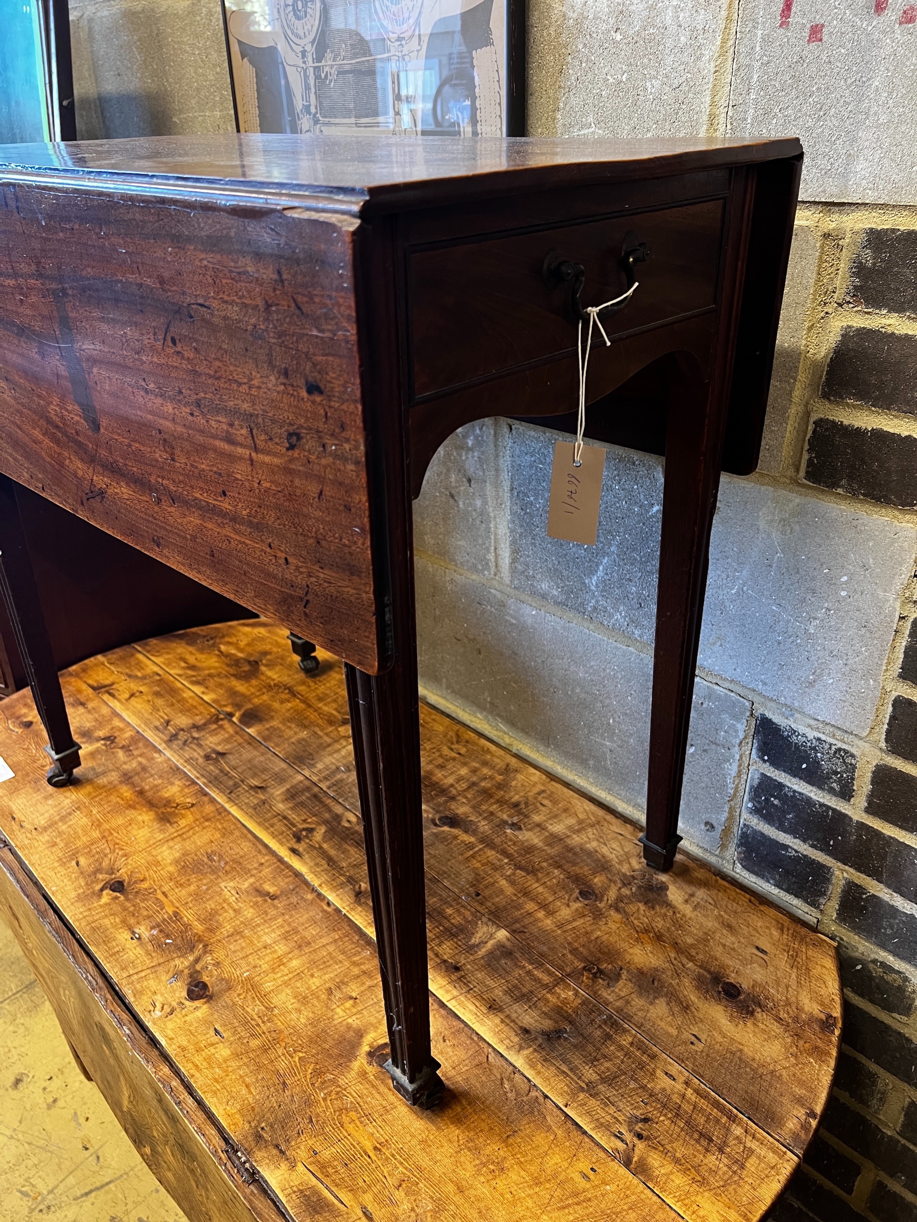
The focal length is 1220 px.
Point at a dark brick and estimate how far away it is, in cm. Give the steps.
Position in the image: (806, 757)
Endpoints: (755, 731), (855, 782)
Size in the image = √((855 − 755)² + (782 − 731)²) = 112 px
Physical size ≈ 12.3 cm
Depth = focal length × physical size ÷ size in the image = 1220 × 12.3 ÷ 112 = 134.0 cm
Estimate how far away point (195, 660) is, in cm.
193.8
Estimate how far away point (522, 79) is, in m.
1.339
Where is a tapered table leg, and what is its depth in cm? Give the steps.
Position in the image: (681, 593)
Endpoints: (659, 868), (692, 358)
Size in the image = √((692 − 659)² + (868 − 358)²) = 511 px
Physical size ≈ 54.0 cm
Depth = focal length × physical size ÷ size in the image = 1220 × 54.0 ÷ 511 = 128.9 cm
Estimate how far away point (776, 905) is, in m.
1.423
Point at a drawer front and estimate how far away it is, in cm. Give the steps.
Position in the image: (537, 316)
Endpoints: (412, 331), (720, 241)
Size in the image = √((720 − 412)² + (331 − 241)²) = 321 px
Physical size ≈ 25.3 cm
Depth = focal length × physical size ÷ size in the image = 1220 × 25.3 ÷ 321 = 96.2 cm
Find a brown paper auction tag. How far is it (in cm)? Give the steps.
Position in the image: (575, 494)
Endpoints: (571, 441), (571, 541)
Size in the image = 541 − 441 = 100 px
Physical size ≈ 10.0 cm
Depth = focal length × physical size ÷ size in the image = 1220 × 10.0 ÷ 100 = 122.0 cm
